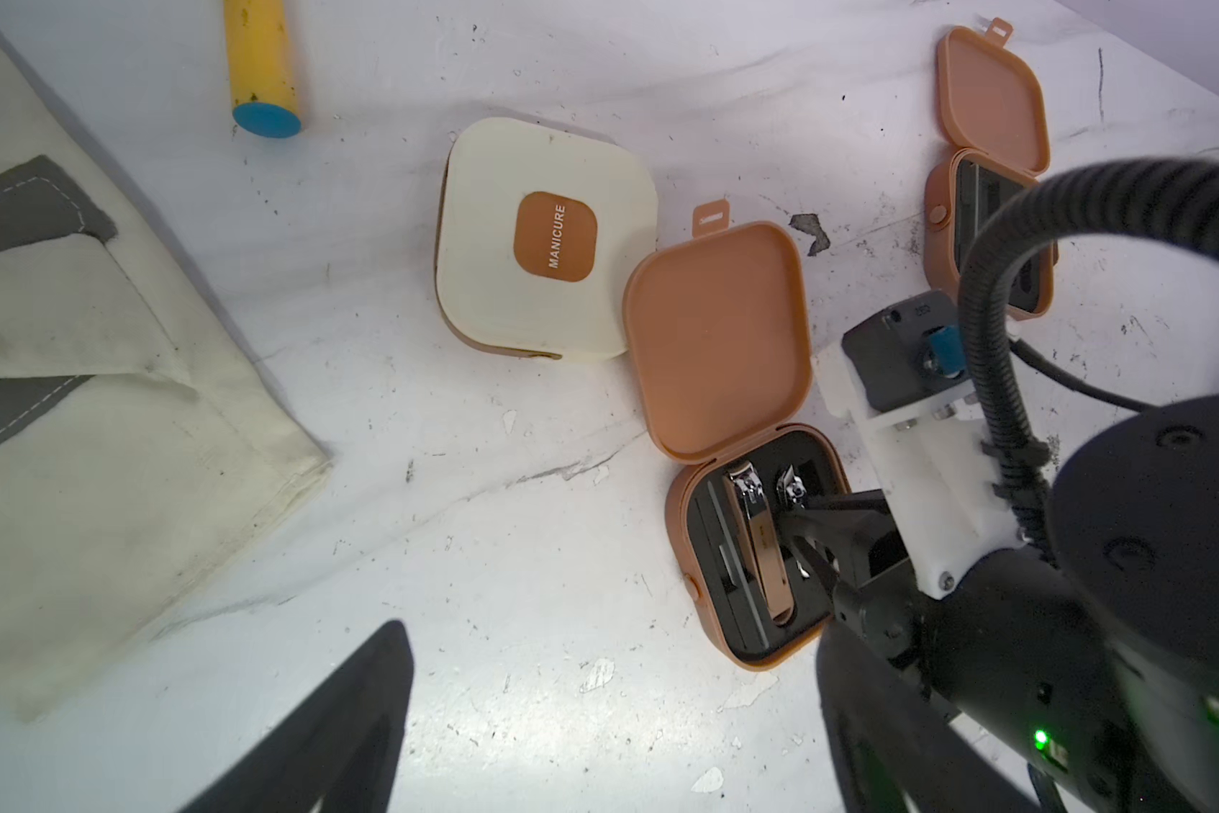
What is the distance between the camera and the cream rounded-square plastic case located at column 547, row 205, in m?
0.24m
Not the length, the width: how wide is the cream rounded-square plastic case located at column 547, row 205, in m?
0.10m
